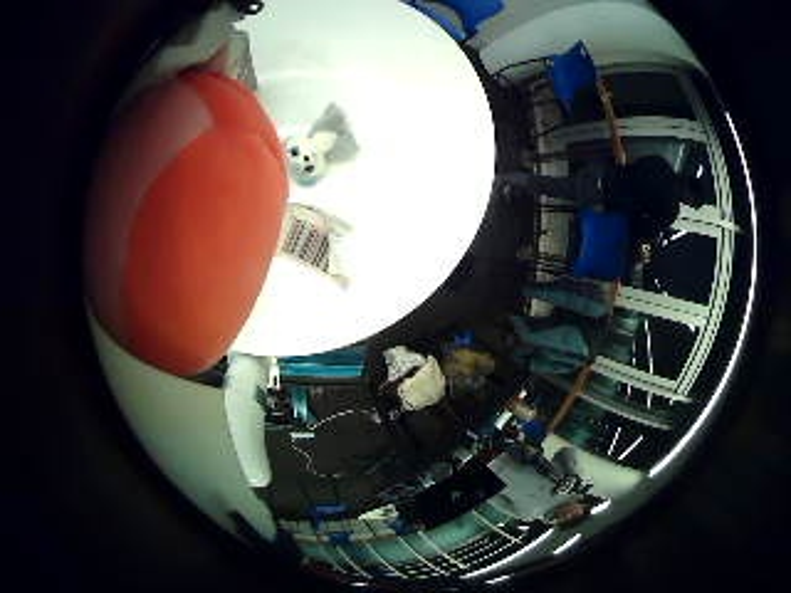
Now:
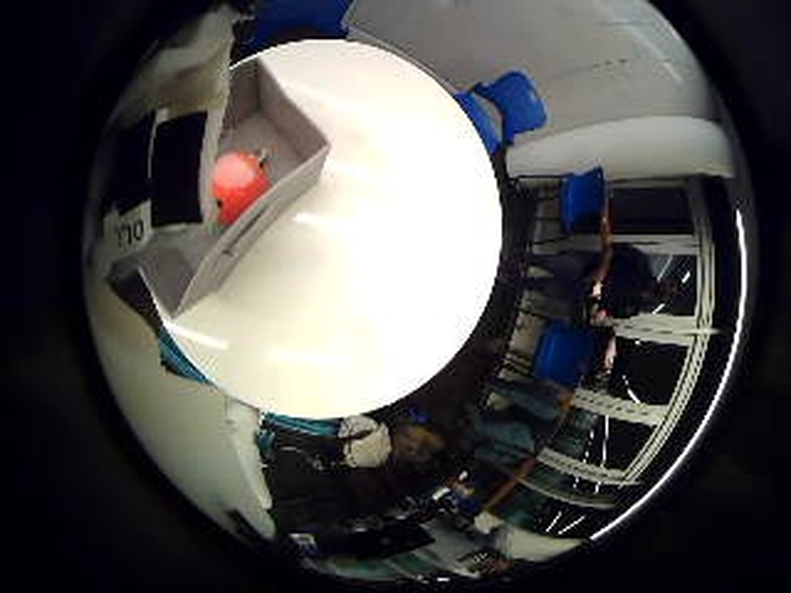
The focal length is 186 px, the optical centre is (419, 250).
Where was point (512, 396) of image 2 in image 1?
[555, 299]
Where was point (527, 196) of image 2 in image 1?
[517, 93]
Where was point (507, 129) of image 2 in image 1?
[468, 19]
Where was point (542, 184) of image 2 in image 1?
[528, 75]
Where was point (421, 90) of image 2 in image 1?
out of view
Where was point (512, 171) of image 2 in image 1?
[491, 65]
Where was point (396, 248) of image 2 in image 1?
[356, 115]
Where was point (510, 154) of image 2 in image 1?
[485, 50]
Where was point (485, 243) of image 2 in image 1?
[470, 104]
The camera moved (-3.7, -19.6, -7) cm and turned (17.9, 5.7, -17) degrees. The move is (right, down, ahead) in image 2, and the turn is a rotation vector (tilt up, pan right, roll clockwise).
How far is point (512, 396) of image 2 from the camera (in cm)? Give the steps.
In image 1: (555, 299)
Lens distortion: too large to triangulate
Depth ≈ 105.0 cm
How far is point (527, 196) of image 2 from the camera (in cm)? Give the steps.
In image 1: (517, 93)
Lens distortion: too large to triangulate
Depth ≈ 242.1 cm
